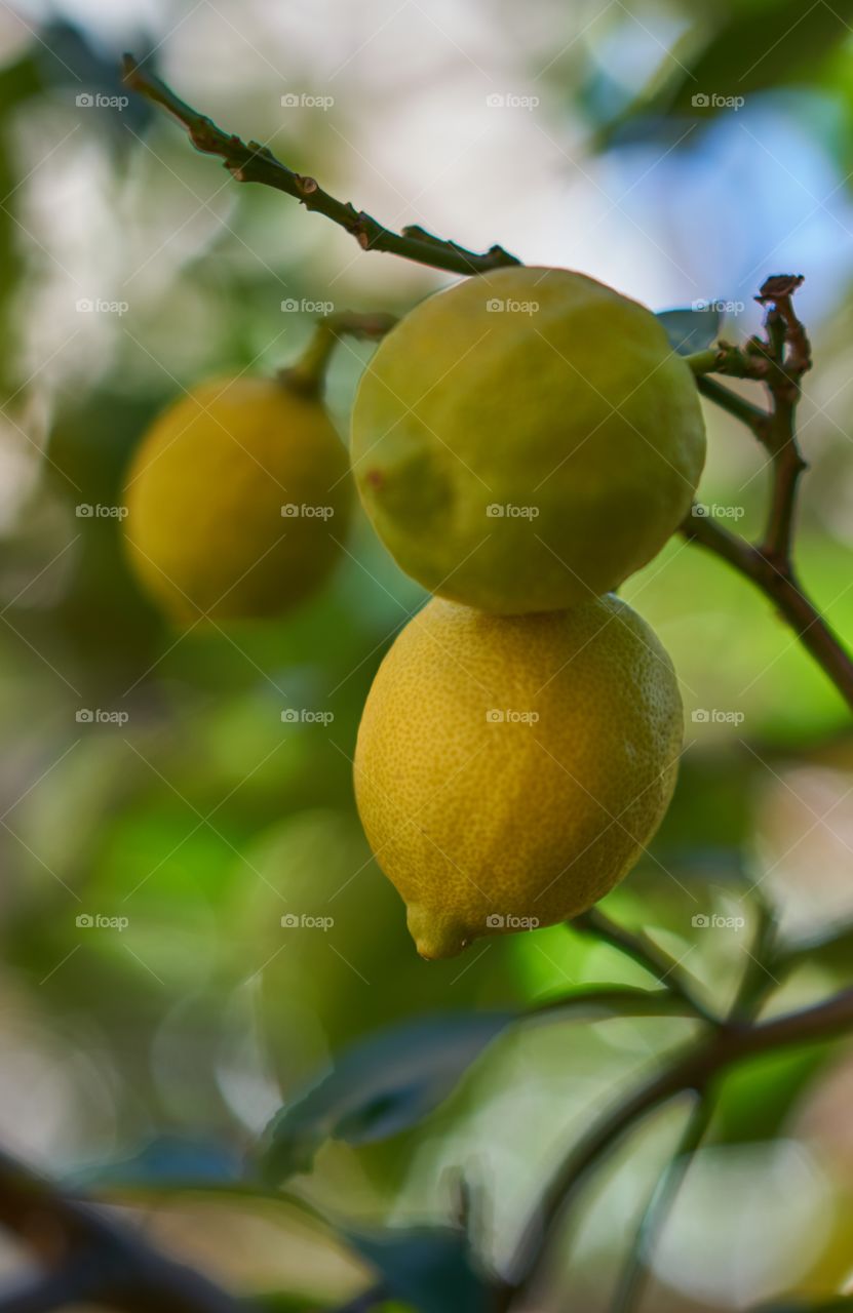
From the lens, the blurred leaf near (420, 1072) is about 16.4 inches away.
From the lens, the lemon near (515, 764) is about 14.0 inches away.
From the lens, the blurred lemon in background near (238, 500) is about 19.2 inches away.
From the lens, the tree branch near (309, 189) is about 13.2 inches away.
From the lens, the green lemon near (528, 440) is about 12.5 inches away.
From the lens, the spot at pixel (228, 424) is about 19.4 inches away.
